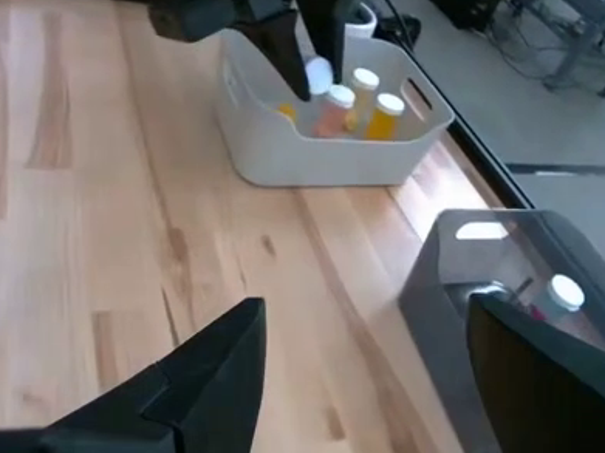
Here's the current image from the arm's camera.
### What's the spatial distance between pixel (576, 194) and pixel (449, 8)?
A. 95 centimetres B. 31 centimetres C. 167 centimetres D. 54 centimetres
C.

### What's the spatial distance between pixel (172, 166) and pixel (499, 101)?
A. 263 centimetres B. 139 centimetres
A.

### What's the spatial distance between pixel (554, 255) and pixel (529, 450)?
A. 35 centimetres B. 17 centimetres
A.

